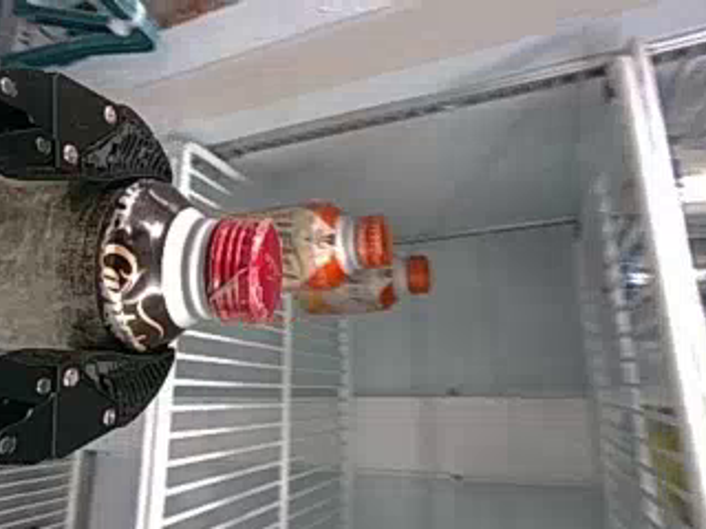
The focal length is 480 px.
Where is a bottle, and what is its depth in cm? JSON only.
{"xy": [371, 292], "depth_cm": 44.7}
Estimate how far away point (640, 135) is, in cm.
22.3
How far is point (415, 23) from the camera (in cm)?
25.5
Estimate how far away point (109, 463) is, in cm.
74.4
